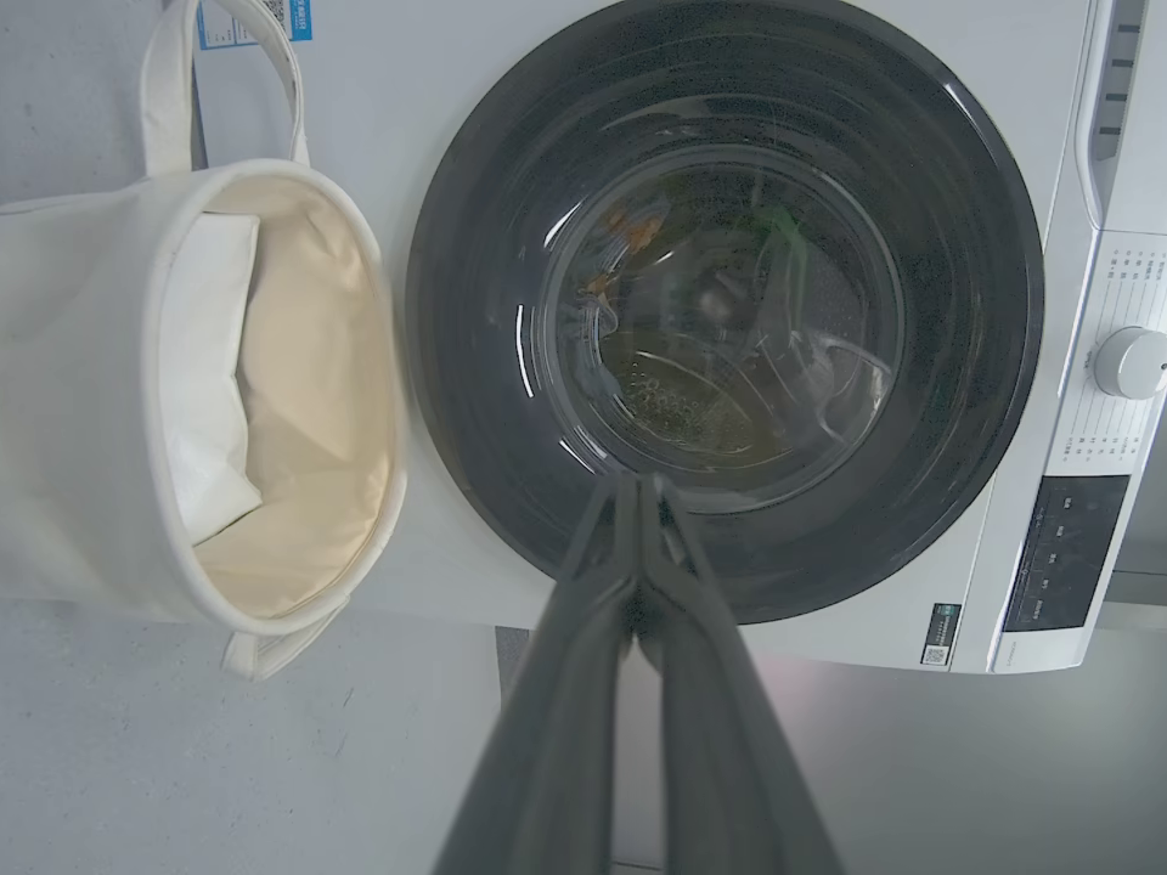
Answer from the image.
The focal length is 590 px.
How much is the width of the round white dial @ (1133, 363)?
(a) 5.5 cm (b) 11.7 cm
(a)
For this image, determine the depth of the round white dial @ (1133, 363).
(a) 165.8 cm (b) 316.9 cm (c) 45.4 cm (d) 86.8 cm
(c)
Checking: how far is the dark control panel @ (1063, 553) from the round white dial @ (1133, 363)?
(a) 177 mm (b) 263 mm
(a)
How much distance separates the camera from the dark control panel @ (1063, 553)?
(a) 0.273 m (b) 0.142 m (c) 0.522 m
(c)
